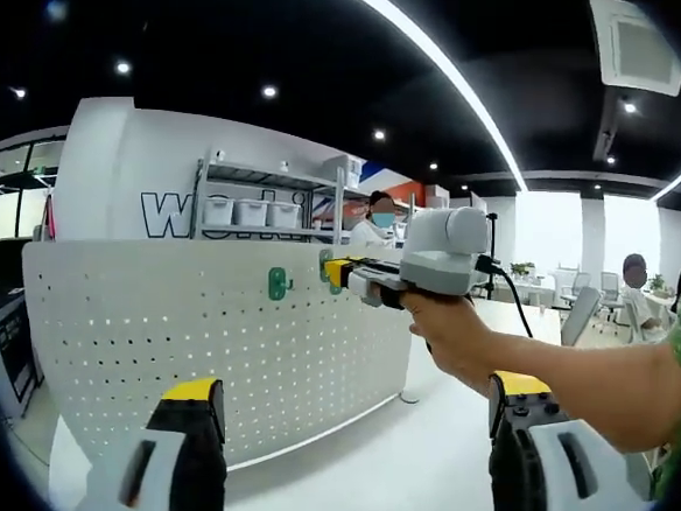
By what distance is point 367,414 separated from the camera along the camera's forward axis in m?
0.466

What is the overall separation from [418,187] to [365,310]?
16.461 feet

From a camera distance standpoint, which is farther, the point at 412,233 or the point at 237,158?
the point at 237,158

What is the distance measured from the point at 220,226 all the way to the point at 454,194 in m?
5.691

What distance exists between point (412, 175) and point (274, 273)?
4.874m

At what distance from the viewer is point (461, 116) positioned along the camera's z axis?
272.4 centimetres

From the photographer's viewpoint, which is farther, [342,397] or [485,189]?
[485,189]

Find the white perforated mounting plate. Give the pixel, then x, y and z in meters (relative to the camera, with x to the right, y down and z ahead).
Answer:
(148, 330), at (-0.225, 0.084, 0.213)

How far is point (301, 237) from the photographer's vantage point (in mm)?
3121

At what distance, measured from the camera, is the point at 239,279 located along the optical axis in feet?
0.953

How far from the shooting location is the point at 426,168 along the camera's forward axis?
4782mm

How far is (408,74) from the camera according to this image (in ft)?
6.780

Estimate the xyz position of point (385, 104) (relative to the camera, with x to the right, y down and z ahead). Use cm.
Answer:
(55.9, -197.8, 275.0)

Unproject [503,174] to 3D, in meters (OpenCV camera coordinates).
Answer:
(3.374, -1.744, 4.151)

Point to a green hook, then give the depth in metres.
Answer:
(279, 286), 0.327 metres

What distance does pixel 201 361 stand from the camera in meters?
0.255

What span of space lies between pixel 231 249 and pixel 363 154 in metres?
3.948

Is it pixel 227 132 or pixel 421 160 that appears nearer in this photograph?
pixel 227 132

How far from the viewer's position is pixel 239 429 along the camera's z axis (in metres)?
0.284

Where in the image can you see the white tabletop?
(381, 469)
